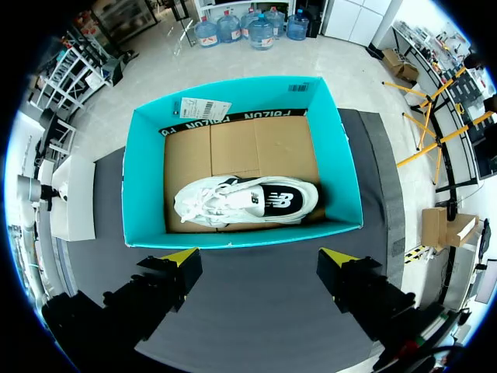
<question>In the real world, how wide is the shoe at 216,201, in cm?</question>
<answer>7.7 cm</answer>
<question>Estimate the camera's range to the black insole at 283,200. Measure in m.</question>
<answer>0.318 m</answer>
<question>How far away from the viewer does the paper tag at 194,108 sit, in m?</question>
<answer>0.305 m</answer>
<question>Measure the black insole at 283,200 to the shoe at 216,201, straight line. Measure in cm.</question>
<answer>12.9 cm</answer>
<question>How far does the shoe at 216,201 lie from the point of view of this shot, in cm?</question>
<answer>28.8 cm</answer>
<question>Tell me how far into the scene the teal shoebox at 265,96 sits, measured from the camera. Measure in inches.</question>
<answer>12.0 in</answer>
